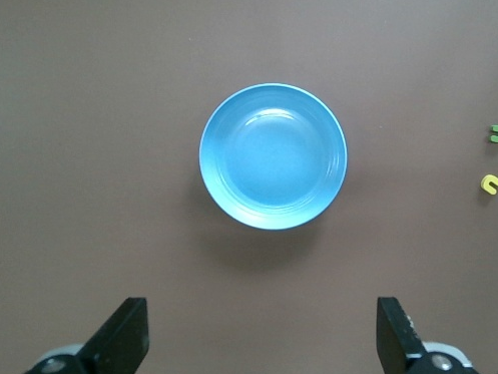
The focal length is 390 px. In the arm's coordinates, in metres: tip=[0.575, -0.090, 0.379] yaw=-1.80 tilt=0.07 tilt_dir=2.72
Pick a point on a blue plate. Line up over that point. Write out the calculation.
Blue plate: pixel (273, 156)
Going straight down, the gripper lands at: (283, 160)
Error right in the image ≈ -0.015 m
Error up in the image ≈ 0.006 m
Image right, in the arm's axes = (cos(yaw), sin(yaw)) = (cos(-1.80), sin(-1.80)) = (-0.227, -0.974)
Image up, in the arm's axes = (-sin(yaw), cos(yaw)) = (0.974, -0.227)
Move = error right × image right + error up × image up = -0.015 × (-0.227, -0.974) + 0.006 × (0.974, -0.227) = (0.009, 0.013) m
Goal = tip + move = (0.575, -0.090) + (0.009, 0.013) = (0.584, -0.077) m
Distance to move = √(0.009² + 0.013²) = 0.016 m
Lined up to begin with (within 0.02 m)? 0.016 < 0.02, so yes
